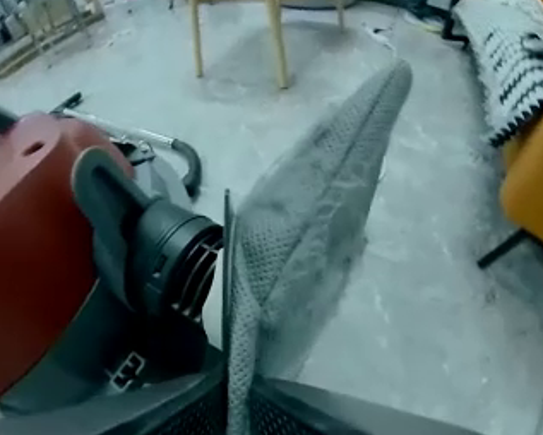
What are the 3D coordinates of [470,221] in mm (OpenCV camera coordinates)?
(506, -2, 594)

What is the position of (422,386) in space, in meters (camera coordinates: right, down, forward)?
(0.284, 0.292, 0.385)

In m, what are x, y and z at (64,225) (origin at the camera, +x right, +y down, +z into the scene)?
(-0.092, 0.001, 0.095)

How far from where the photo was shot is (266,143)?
2.540 ft

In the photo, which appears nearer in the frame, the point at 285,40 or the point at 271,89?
the point at 271,89

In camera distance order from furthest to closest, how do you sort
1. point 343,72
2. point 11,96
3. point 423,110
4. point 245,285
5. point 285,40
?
point 11,96 → point 285,40 → point 343,72 → point 423,110 → point 245,285

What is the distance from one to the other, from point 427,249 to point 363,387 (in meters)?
0.333

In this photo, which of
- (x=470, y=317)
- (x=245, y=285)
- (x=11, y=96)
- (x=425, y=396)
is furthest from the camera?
(x=11, y=96)

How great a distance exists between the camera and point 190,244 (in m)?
0.110

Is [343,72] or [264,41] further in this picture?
[264,41]

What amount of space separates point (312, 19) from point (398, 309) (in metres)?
1.877

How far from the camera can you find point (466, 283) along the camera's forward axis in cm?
50.0

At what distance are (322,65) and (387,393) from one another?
1.202m

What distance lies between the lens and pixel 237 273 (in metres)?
0.093

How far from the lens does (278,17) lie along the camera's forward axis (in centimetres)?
79.5

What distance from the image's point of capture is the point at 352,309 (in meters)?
0.477

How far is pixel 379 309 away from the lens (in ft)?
1.559

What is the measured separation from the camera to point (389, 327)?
0.452 metres

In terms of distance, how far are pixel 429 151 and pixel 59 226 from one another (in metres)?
0.893

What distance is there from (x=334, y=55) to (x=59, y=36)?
3.553 m

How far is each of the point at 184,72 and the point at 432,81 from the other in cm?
112.5

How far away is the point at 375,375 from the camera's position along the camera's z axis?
0.401 meters

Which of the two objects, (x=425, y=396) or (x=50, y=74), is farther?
(x=50, y=74)
